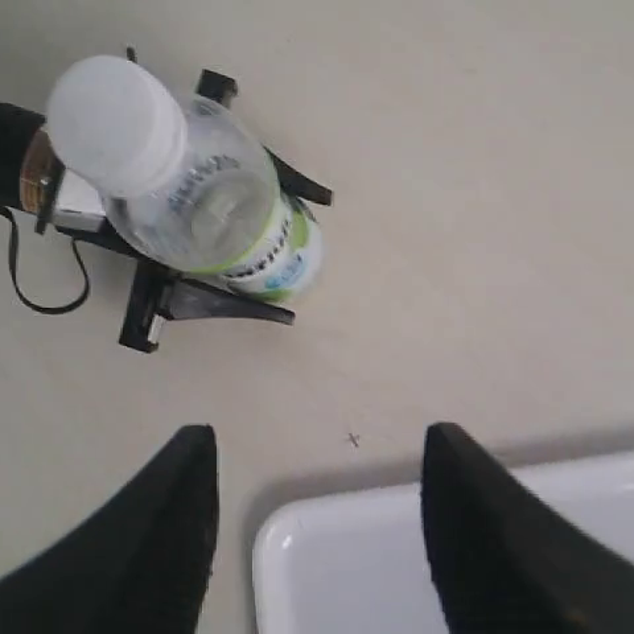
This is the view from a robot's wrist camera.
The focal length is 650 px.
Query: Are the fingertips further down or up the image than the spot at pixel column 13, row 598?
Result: The fingertips are further up in the image.
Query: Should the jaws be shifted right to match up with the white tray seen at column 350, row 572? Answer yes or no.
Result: Yes.
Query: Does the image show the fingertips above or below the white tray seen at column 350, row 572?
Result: The fingertips appear above the white tray seen at column 350, row 572 in the image.
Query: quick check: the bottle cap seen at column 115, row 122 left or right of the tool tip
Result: Hmm, left.
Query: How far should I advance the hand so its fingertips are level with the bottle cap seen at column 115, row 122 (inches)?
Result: It's 4.3 inches.
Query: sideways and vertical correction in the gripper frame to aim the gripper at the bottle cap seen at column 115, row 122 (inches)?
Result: It's 2.5 inches left and 2.1 inches up in the gripper's frame.
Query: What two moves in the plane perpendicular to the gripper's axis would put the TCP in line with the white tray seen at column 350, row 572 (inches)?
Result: The alignment correction needed for the white tray seen at column 350, row 572 in the gripper frame is 0.8 inches right and 7.7 inches down.
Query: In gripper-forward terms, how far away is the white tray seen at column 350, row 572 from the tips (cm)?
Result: The white tray seen at column 350, row 572: 18.4 centimetres.
